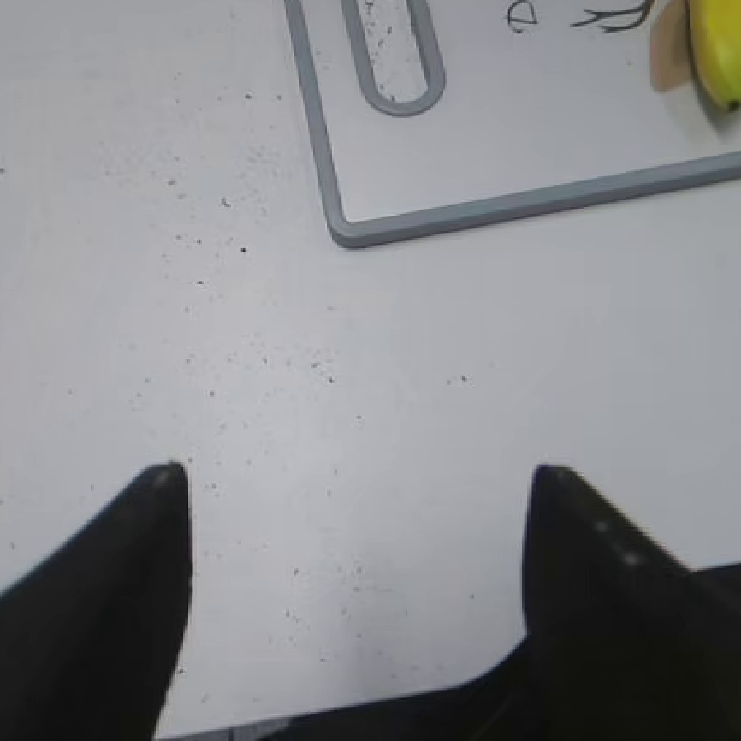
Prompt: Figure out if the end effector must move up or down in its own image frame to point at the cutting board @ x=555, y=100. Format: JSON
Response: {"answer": "up"}

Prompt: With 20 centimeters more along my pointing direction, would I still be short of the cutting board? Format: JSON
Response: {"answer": true}

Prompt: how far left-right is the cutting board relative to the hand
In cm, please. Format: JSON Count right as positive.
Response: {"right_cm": 9.6}

